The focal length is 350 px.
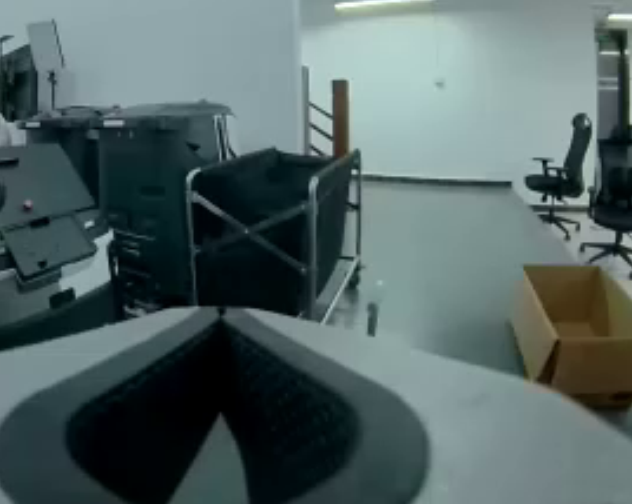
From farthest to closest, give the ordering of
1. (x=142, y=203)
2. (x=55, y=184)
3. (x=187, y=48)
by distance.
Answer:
(x=187, y=48) → (x=142, y=203) → (x=55, y=184)

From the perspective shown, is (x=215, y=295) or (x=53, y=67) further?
(x=53, y=67)

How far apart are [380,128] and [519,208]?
1.871m

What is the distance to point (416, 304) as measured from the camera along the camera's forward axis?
1997mm

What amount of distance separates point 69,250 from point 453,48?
4.427m

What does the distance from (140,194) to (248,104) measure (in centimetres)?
88.4

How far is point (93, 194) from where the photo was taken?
159.0 cm

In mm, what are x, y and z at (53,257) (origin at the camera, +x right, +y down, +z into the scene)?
(-728, 62, 860)

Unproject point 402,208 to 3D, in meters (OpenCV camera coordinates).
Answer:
(0.838, -0.398, 3.546)

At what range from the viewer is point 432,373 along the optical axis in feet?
0.293

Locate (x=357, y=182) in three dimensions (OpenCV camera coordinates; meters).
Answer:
(0.225, -0.359, 1.914)

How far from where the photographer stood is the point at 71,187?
104.6 centimetres

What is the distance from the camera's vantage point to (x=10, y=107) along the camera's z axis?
7.008 ft

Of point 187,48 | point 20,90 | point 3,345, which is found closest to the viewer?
point 3,345

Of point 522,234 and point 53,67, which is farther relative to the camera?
point 522,234

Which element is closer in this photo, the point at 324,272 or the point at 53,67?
the point at 324,272

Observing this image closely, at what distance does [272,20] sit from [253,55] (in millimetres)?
236

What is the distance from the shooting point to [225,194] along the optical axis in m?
1.269

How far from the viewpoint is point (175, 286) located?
1527 millimetres

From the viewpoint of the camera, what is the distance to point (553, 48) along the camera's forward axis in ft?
11.374

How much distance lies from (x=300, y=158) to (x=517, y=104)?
331.8 centimetres

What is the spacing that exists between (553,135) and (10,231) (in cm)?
492.9

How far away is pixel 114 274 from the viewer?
3.744 ft
